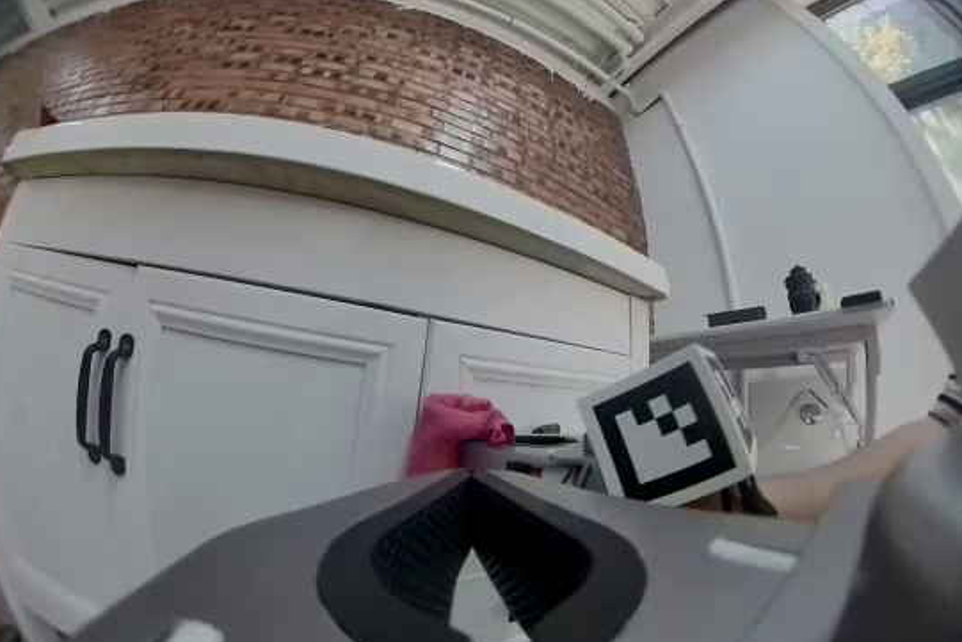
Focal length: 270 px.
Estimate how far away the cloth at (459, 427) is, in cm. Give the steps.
Actual size ≈ 8.0 cm
Edge pixels: (413, 436), (506, 419)
Size in pixels = √((506 - 413)² + (436 - 419)²) = 95 px
Distance = focal length × actual size / size in pixels = 270 × 8.0 / 95 = 22.7 cm
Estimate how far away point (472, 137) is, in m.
0.91
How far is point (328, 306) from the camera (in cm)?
22.2
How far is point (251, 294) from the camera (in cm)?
19.7
